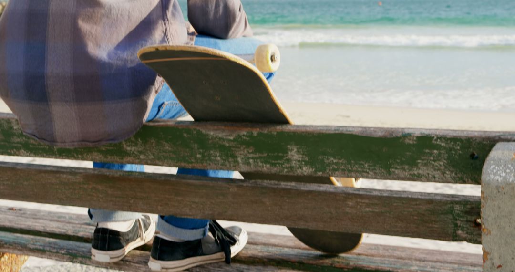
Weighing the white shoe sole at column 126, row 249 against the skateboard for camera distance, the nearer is the skateboard.
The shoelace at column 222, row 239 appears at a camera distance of 2.72 m.
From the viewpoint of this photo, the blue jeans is 2.70 m away.
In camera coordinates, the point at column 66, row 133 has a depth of 2.43 m.
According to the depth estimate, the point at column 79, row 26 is 2.37 m from the camera.
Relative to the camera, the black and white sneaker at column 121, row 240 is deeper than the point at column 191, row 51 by 0.58 m.
